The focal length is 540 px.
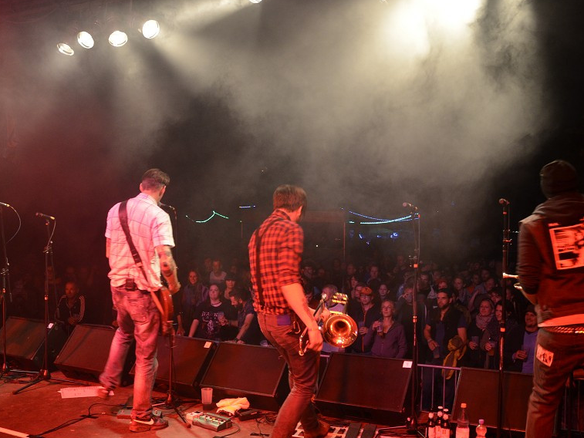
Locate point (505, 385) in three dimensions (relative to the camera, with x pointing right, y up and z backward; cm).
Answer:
(170, -133, -436)

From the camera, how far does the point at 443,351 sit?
6378mm

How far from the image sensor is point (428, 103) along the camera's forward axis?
25.5ft

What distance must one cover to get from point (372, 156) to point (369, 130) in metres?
0.68

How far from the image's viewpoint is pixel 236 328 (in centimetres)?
759

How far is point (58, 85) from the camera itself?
331 inches

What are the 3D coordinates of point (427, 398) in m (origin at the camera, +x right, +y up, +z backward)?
(1.40, -1.85, -5.60)

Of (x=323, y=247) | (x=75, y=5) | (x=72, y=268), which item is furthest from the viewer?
(x=323, y=247)

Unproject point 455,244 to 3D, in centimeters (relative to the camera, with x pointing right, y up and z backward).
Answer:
(432, -69, -1448)

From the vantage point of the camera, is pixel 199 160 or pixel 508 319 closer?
pixel 508 319

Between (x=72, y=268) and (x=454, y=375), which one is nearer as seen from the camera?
(x=454, y=375)

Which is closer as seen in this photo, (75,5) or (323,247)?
(75,5)

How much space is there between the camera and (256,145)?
1082cm

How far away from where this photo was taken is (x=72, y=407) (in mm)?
4931

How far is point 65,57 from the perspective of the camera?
8.20 metres

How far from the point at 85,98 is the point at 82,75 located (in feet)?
1.22

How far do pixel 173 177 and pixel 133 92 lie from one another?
2.23 meters

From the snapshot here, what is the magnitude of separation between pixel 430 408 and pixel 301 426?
1.47 meters

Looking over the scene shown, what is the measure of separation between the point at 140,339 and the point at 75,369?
1.84 meters

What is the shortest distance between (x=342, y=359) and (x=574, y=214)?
2423 millimetres

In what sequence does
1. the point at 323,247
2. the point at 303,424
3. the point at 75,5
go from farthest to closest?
1. the point at 323,247
2. the point at 75,5
3. the point at 303,424

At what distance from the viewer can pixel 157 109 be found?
901 cm

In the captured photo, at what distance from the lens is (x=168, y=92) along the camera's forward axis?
869 cm
